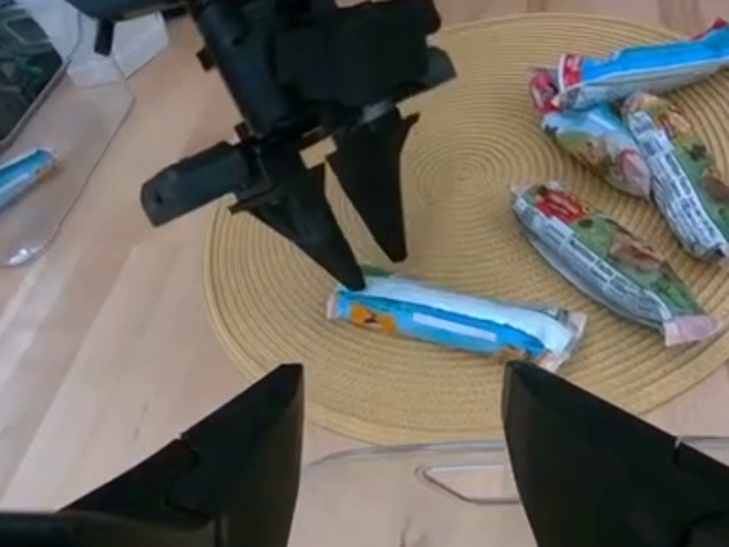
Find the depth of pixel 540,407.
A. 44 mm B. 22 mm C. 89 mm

C

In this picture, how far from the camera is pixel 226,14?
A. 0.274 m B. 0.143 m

A

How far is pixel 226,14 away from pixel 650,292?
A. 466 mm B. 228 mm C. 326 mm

B

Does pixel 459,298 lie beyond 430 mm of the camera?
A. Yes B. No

B

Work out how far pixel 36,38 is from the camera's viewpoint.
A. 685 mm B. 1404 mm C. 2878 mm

A

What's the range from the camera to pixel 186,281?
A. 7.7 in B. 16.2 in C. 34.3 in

B

